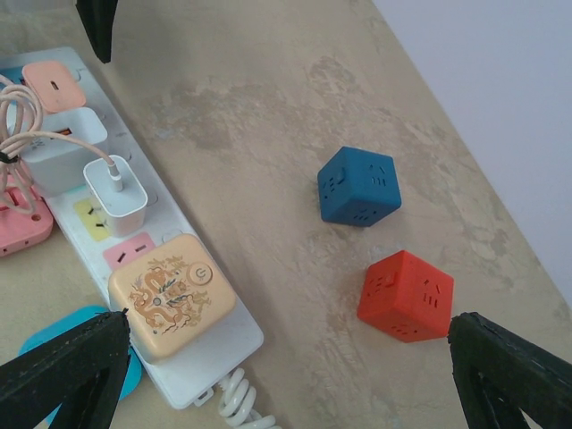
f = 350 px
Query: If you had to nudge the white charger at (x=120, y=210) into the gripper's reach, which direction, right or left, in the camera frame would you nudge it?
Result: right
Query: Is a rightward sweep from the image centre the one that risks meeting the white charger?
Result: no
